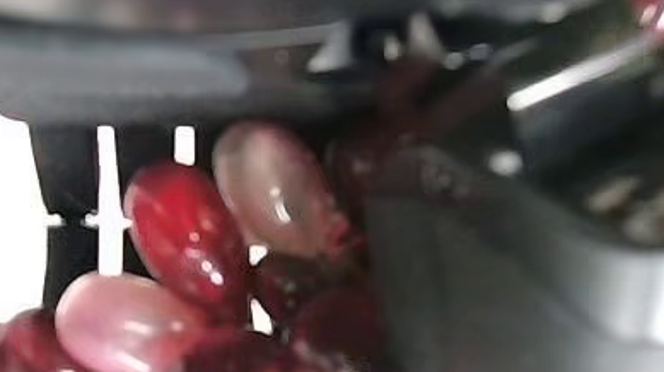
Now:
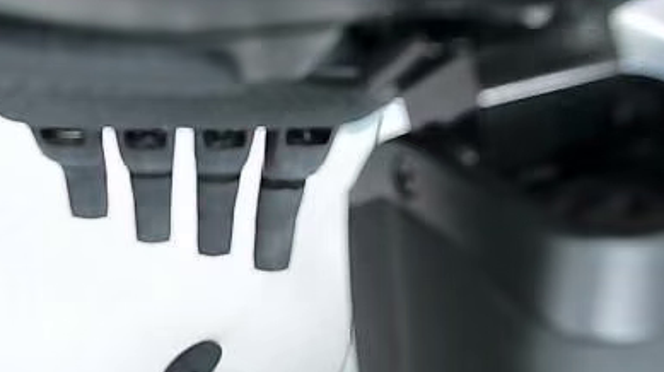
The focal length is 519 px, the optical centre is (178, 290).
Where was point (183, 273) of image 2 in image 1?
hidden
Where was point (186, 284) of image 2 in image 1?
hidden
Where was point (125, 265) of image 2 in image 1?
hidden
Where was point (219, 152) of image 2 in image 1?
on the gripper
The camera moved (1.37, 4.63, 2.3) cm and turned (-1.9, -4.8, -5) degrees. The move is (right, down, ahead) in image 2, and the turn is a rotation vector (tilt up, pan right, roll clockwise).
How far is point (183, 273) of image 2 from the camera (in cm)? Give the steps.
Match in image 1: hidden, so can't triangulate
Depth ≈ 125.3 cm
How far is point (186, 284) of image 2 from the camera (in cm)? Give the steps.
Match in image 1: hidden, so can't triangulate
Depth ≈ 128.1 cm
